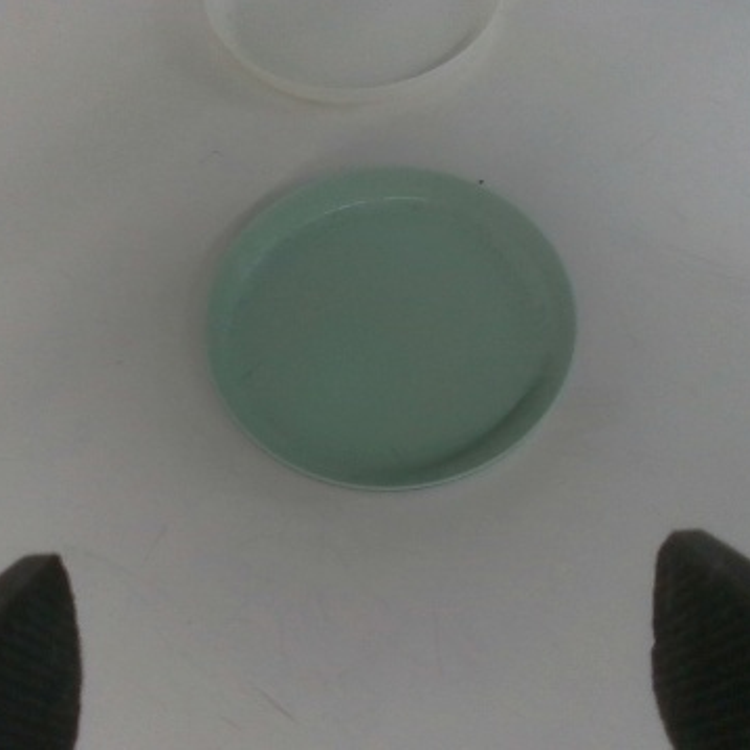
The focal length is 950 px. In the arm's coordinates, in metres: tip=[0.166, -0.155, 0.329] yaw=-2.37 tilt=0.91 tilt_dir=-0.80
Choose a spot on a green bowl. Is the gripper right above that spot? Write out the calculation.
Green bowl: at (388, 327)
Where the gripper would land: below the image
Offset right in the image ≈ 0.017 m
Offset up in the image ≈ 0.247 m
Image right, in the arm's axes = (cos(yaw), sin(yaw)) = (cos(-2.37), sin(-2.37)) = (-0.717, -0.697)
Image up, in the arm's axes = (-sin(yaw), cos(yaw)) = (0.697, -0.717)
Move = offset right * image right + offset up * image up = 0.017 * (-0.717, -0.697) + 0.247 * (0.697, -0.717) = (0.160, -0.189) m
New position = tip + move = (0.166, -0.155) + (0.160, -0.189) = (0.326, -0.344) m
Distance to move = sqrt(0.160^2 + (-0.189)^2) = 0.248 m
Lined up (within 0.02 m)? 0.248 >= 0.02, so no
